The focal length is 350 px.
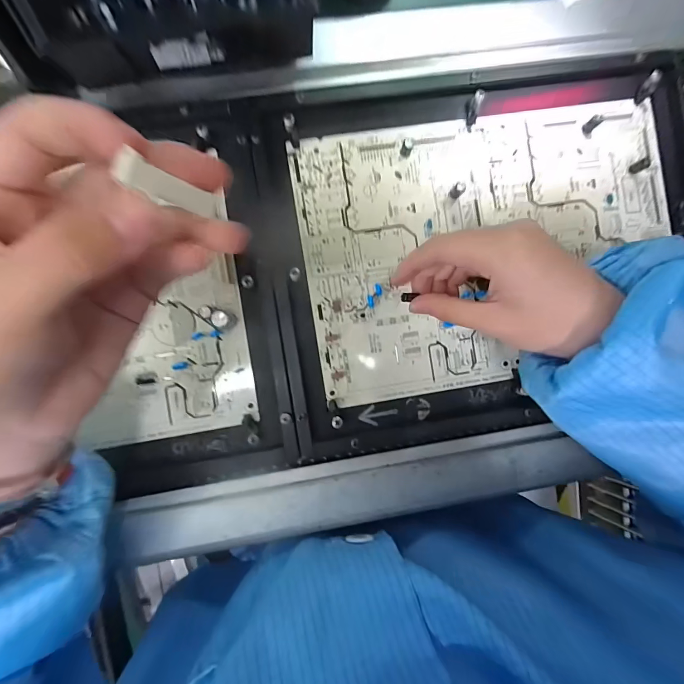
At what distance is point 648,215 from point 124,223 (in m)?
0.354

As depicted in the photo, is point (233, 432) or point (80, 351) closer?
point (80, 351)

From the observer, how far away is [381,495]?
0.252 metres

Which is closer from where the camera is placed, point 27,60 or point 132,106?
point 27,60

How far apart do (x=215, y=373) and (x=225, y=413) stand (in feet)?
0.097

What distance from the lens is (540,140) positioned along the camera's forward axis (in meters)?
0.267

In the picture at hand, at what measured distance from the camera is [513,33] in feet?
0.858

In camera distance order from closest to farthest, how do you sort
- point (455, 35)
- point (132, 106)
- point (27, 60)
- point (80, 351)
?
1. point (80, 351)
2. point (27, 60)
3. point (132, 106)
4. point (455, 35)

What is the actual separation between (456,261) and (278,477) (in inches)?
7.31

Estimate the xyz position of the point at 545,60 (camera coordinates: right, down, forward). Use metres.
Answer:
(0.154, -0.214, 0.263)

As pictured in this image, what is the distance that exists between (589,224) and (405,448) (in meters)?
0.224

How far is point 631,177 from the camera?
271mm

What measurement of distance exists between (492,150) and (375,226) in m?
0.107

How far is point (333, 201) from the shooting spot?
25.9 centimetres

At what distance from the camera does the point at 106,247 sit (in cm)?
9.3

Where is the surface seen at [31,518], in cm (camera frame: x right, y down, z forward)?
(-13.9, 7.9, 16.1)

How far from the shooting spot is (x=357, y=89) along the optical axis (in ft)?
0.853

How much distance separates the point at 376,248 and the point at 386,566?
0.698 feet

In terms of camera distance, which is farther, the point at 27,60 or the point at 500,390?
the point at 500,390

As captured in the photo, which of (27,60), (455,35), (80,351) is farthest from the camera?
(455,35)

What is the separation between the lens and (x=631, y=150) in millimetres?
271

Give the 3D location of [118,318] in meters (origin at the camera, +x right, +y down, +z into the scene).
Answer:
(-0.088, -0.009, 0.140)

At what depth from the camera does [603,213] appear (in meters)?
0.271
